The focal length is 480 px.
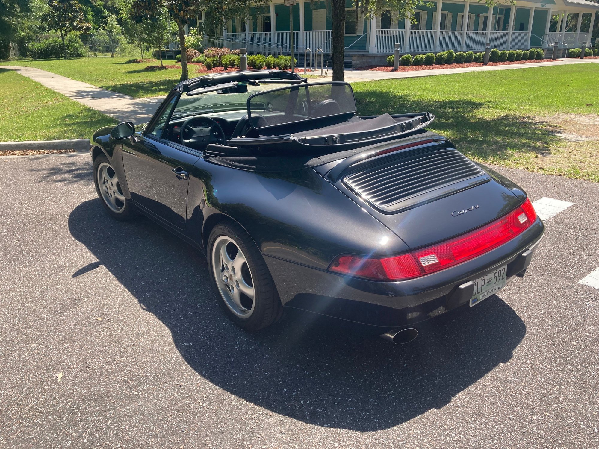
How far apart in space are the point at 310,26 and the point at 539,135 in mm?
25266

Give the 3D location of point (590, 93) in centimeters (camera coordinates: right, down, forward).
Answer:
(888, -399, 1472)

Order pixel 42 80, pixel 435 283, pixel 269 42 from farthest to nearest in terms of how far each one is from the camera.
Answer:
1. pixel 269 42
2. pixel 42 80
3. pixel 435 283

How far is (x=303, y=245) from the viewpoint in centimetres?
260

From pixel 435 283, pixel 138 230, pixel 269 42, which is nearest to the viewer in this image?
pixel 435 283

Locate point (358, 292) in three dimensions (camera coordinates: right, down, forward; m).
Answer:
(0.29, 0.34, 2.42)

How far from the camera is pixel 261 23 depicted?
3428 cm

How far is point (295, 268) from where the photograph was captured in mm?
2645

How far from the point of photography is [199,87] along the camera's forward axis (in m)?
3.93

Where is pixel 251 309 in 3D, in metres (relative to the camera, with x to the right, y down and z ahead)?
(-0.31, 0.54, 3.06)

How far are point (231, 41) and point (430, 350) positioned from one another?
116 ft

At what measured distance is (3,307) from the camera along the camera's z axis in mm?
3576

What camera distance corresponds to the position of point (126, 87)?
17.0 metres

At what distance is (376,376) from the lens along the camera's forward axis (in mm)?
2734

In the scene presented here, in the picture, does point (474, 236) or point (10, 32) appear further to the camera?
point (10, 32)

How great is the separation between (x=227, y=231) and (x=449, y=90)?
1439cm

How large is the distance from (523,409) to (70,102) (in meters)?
14.2

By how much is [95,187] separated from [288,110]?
2992mm

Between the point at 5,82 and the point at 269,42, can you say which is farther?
the point at 269,42

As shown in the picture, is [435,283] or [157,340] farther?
[157,340]

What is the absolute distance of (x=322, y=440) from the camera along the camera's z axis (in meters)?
2.30

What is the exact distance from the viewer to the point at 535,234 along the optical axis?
2.98 m

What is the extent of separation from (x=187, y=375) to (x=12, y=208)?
410 centimetres
